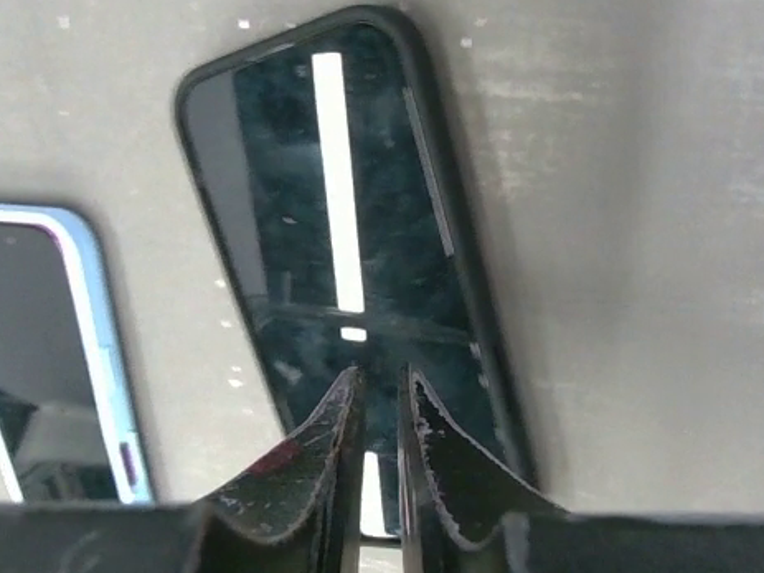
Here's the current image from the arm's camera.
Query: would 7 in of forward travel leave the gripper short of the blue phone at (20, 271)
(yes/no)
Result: no
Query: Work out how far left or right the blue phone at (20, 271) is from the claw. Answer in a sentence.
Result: Relative to the jaws, the side-to-side position of the blue phone at (20, 271) is 0.130 m left.
